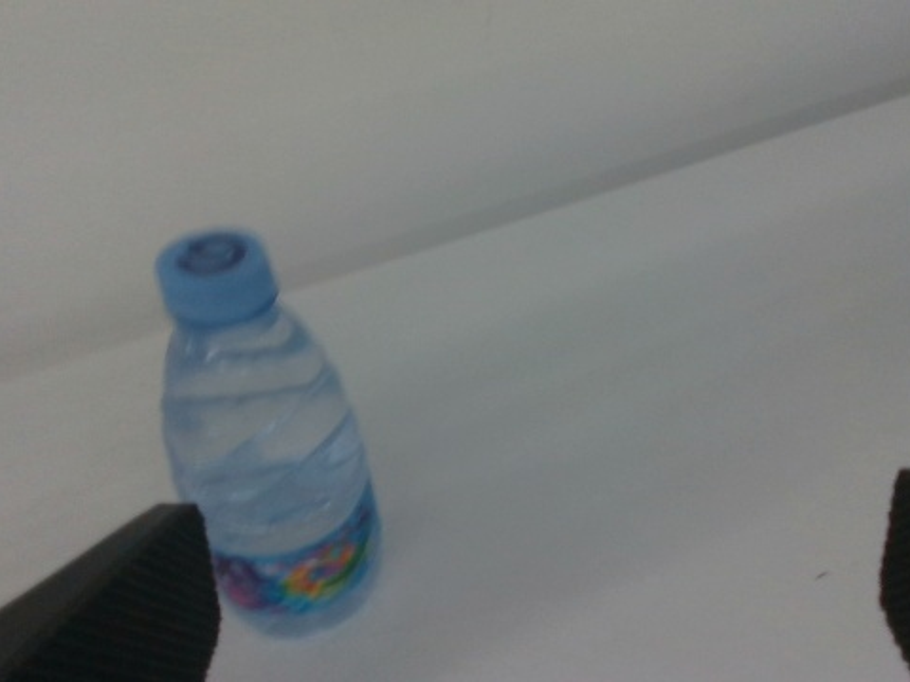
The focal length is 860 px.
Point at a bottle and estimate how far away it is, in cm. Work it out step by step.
Location: (266, 448)
Edges: (169, 457), (347, 405)
Apparent size = √((347 - 169)² + (457 - 405)²) = 185 px
Actual size ≈ 5.9 cm
Distance = focal length · actual size / apparent size = 860 · 5.9 / 185 = 27.4 cm
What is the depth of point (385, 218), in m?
0.588
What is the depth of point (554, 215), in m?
0.574
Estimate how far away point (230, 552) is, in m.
0.300
